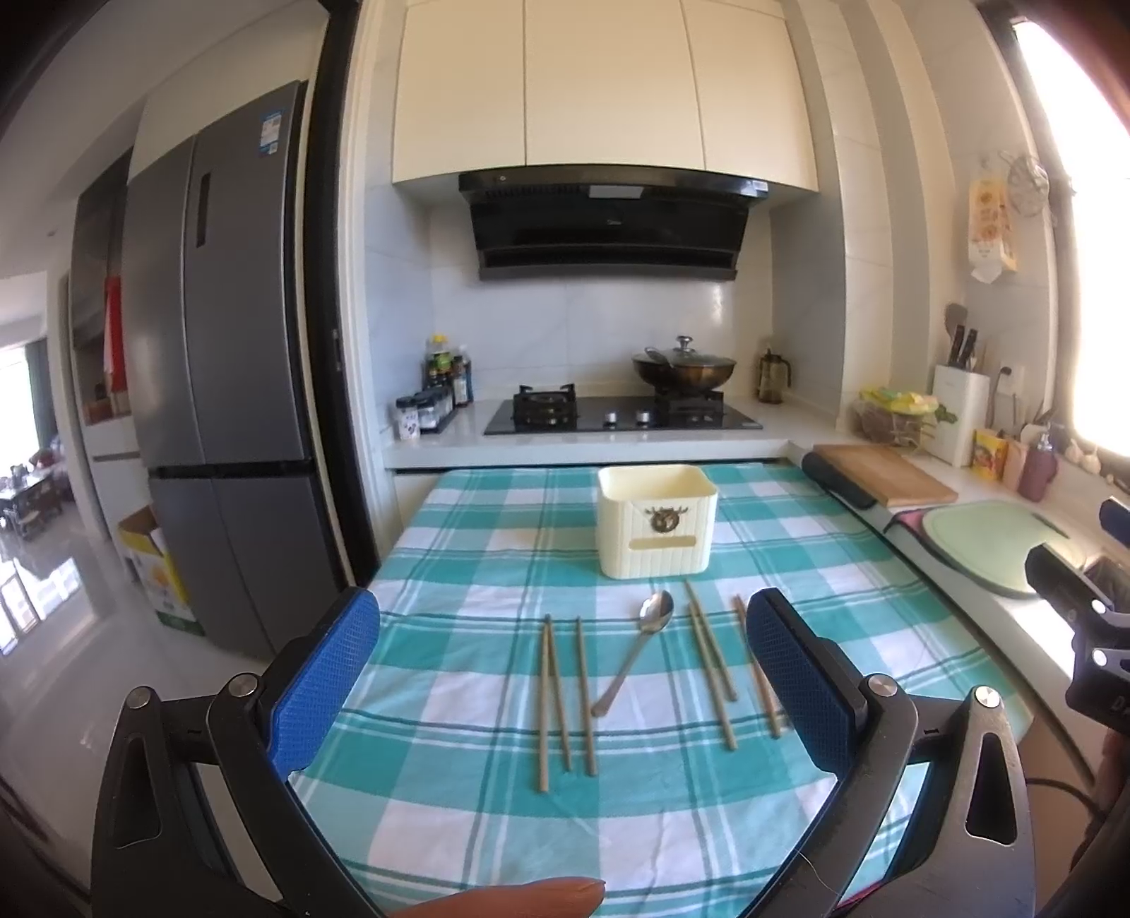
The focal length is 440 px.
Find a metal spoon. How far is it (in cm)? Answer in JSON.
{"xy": [657, 610], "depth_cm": 51.0}
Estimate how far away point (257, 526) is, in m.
1.043
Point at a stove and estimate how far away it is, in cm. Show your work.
Position in the image: (535, 409)
Edge pixels: (498, 410), (726, 405)
Apparent size = sqrt((726 - 498)^2 + (410 - 405)^2) = 228 px
Actual size: about 70.0 cm
Distance = focal length * actual size / apparent size = 440 * 70.0 / 228 = 135.1 cm
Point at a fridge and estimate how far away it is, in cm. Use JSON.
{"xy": [210, 294], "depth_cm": 82.3}
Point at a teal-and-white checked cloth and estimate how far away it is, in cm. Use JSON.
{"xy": [421, 782], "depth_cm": 29.7}
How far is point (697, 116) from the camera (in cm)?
90.0
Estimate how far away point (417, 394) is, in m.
1.224
